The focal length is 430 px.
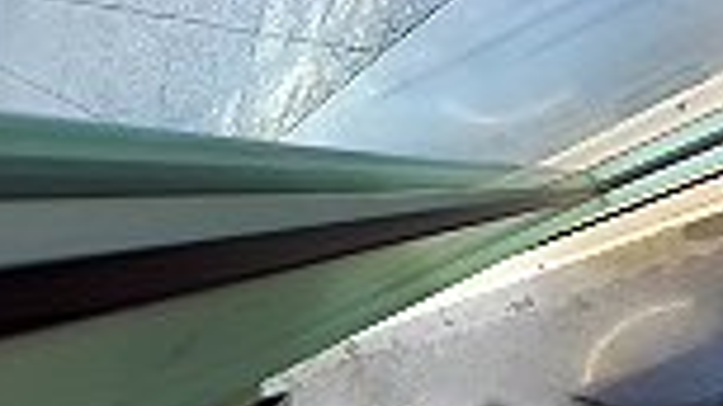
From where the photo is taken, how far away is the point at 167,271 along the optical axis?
0.465ft

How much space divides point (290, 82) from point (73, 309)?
108.1 centimetres

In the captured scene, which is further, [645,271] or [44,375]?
[645,271]

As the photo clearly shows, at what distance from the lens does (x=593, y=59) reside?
842mm

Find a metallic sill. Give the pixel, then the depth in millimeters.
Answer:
(484, 328), 1083 millimeters

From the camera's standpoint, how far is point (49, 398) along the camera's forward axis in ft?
0.432

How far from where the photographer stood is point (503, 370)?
106.1 cm

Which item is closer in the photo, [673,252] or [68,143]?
[68,143]

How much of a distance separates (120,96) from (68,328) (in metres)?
1.534

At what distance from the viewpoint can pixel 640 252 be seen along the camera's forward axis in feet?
2.916

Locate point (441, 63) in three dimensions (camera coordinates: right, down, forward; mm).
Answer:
(185, -319, 976)

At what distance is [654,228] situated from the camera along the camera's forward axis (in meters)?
0.874

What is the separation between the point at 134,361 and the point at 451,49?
95.1 cm

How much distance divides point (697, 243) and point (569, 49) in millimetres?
465

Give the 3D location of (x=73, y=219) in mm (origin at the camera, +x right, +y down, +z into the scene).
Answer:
(-91, 5, 137)

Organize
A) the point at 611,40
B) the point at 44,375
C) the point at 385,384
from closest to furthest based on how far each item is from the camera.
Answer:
the point at 44,375, the point at 611,40, the point at 385,384

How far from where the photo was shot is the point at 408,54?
1003 millimetres

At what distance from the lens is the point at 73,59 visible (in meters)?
1.522
